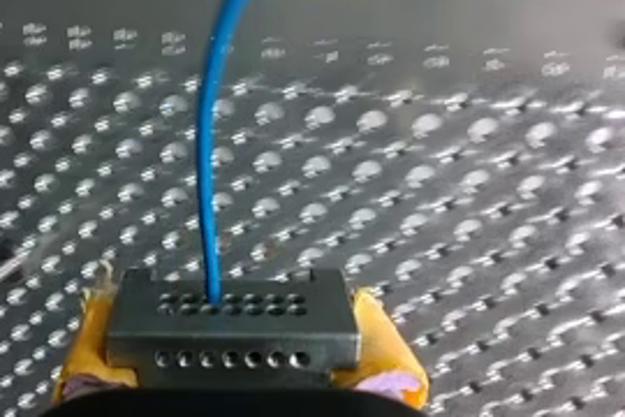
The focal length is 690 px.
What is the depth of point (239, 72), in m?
0.27
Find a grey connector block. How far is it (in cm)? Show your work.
Pixel: (269, 339)
Endpoints: (109, 328), (355, 328)
Size in the image = 355 - 109 = 246 px
True size ~ 4.0 cm
Distance = focal length * true size / size in the image = 690 * 4.0 / 246 = 11.2 cm
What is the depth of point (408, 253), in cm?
28.2
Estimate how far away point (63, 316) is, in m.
0.34
